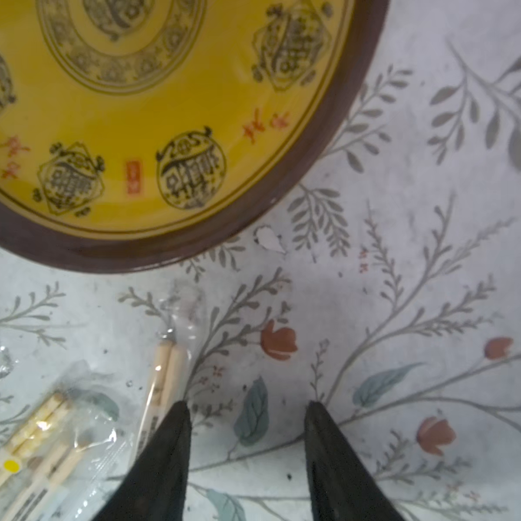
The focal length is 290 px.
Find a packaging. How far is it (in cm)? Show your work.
Position in the image: (69, 440)
Endpoints: (10, 437), (70, 490)
Span in pixels = sqrt((70 - 10)^2 + (490 - 437)^2) = 80 px
Real span: about 3.1 cm
Depth = focal length * real span / span in pixels = 290 * 3.1 / 80 = 11.2 cm
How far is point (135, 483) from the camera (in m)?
0.064
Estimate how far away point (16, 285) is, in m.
0.108
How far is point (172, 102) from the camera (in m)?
0.090
